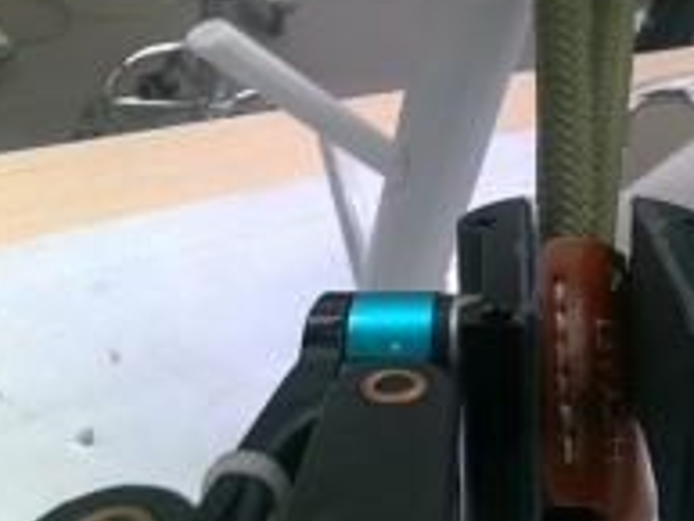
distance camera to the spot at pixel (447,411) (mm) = 70
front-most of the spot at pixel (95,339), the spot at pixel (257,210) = spot at pixel (95,339)
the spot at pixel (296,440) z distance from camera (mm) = 79
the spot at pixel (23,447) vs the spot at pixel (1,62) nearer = spot at pixel (23,447)
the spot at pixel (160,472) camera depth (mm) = 258
